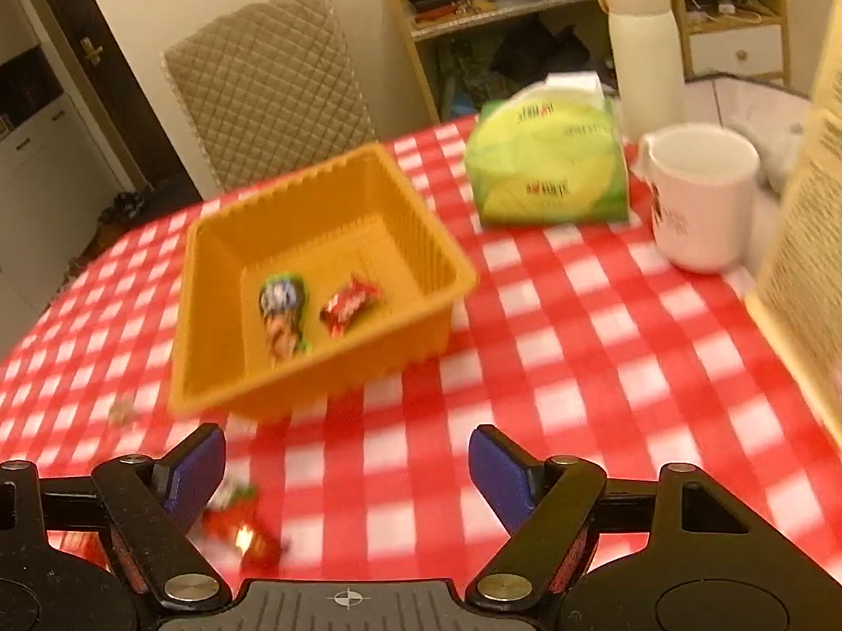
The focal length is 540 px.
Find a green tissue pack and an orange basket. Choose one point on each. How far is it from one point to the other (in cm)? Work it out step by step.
Green tissue pack: pixel (552, 162), depth ≈ 38.8 cm
Orange basket: pixel (442, 255), depth ≈ 36.0 cm
Difference in the image plane ≈ 12.4 cm
Depth difference = 38.8 − 36.0 = 2.8 cm
Distance = √(difference in the image plane² + depth difference²) = √(12.4² + 2.8²) = 12.7 cm
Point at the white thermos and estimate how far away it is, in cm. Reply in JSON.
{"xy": [642, 41], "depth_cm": 37.8}
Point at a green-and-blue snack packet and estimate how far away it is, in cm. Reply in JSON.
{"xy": [283, 312], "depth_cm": 44.3}
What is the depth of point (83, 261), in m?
2.64
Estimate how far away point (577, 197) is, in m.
0.39
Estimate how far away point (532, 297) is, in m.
0.38
